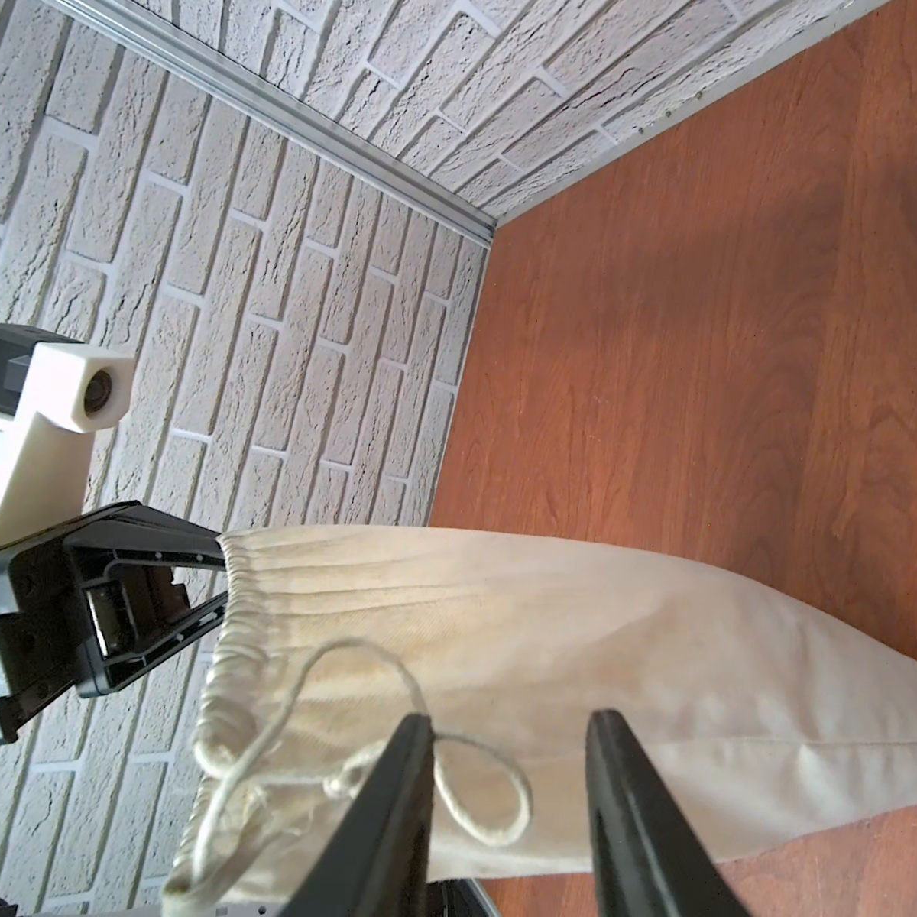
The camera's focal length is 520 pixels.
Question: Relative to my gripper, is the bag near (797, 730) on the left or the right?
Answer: right

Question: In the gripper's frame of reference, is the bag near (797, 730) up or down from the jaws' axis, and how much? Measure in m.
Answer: down: 0.086

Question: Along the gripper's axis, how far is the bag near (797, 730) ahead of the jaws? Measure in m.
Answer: 0.067

